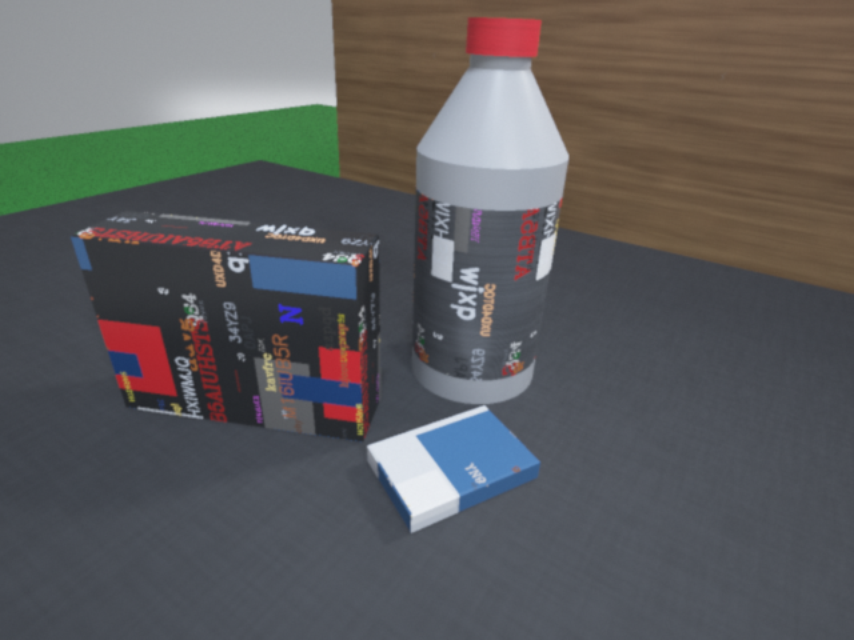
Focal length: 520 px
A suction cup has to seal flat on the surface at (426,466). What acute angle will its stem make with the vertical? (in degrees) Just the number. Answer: 0
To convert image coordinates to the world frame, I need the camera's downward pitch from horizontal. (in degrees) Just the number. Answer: 30
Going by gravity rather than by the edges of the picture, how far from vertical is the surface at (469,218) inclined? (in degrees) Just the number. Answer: 0
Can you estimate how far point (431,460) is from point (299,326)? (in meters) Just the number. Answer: 0.079
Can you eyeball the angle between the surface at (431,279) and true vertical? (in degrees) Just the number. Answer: 0
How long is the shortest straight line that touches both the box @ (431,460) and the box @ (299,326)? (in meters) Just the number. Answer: 0.012
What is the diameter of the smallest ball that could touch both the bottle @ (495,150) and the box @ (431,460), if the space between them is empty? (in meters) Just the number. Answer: 0.013
